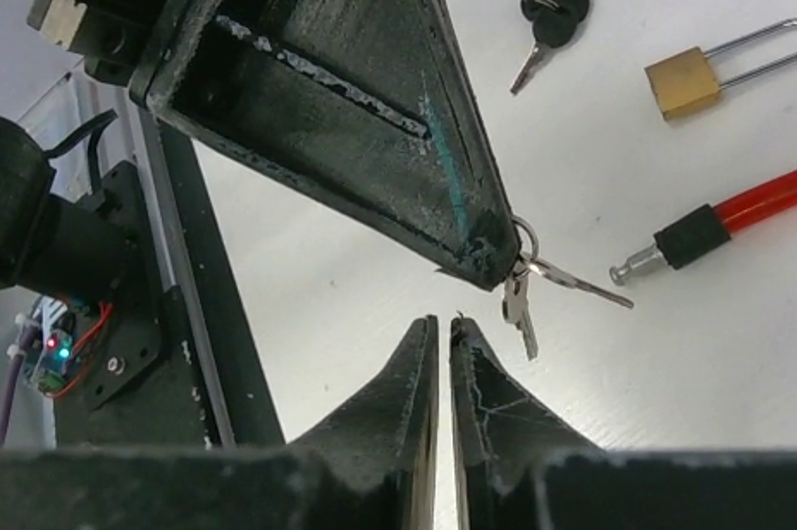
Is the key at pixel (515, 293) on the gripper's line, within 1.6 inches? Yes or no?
Yes

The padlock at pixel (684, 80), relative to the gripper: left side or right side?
Pretty sure it's right.

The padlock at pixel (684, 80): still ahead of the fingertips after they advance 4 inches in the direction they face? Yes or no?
Yes

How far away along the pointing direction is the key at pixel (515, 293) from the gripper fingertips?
6 millimeters in the pointing direction.

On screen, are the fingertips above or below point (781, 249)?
The fingertips appear below point (781, 249) in the camera image.

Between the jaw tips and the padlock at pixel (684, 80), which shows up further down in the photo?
In the photo, the jaw tips appear further down.

